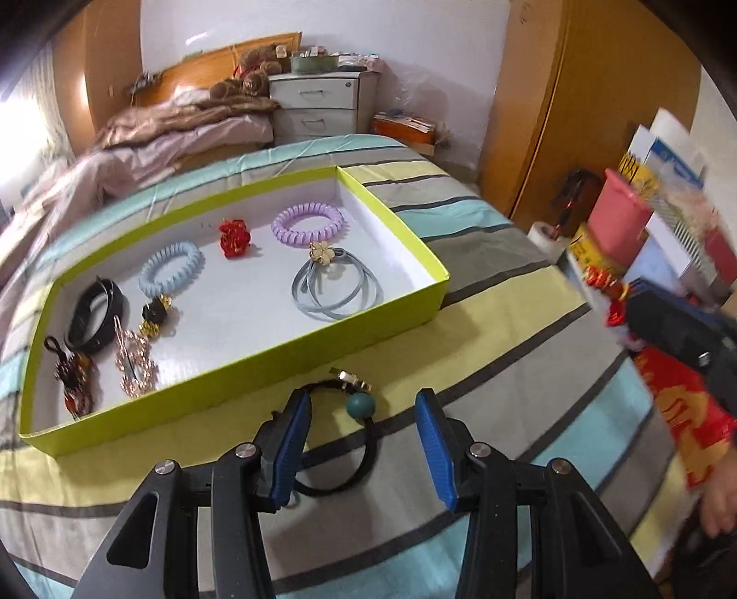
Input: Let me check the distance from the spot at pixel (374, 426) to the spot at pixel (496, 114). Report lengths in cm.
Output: 145.3 cm.
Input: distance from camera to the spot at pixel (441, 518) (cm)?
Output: 9.6 cm.
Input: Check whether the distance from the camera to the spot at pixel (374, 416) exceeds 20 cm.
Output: No.
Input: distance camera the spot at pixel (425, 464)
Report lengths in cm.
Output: 11.2 cm.
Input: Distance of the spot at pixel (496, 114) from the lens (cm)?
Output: 95.5 cm.
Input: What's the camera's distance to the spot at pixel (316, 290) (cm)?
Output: 16.6 cm.
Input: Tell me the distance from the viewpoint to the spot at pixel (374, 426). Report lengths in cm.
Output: 12.2 cm.
